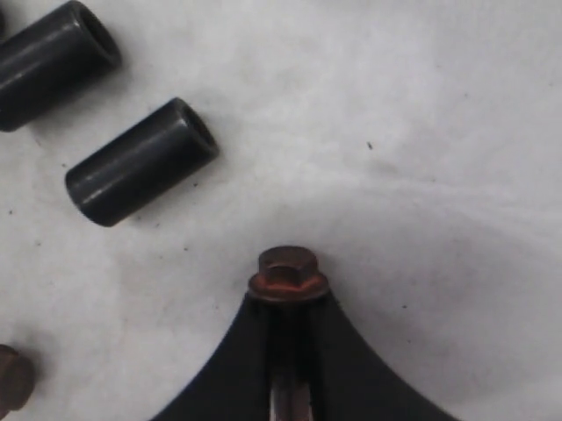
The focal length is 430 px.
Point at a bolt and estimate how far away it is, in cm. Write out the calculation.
Position in the image: (287, 278)
Edge pixels: (256, 274), (321, 274)
Size in pixels = 321 - 256 = 65 px
True size ≈ 1.6 cm
Distance = focal length * true size / size in pixels = 430 * 1.6 / 65 = 10.6 cm
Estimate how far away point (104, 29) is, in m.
0.105
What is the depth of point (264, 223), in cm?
11.3
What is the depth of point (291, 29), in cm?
10.6
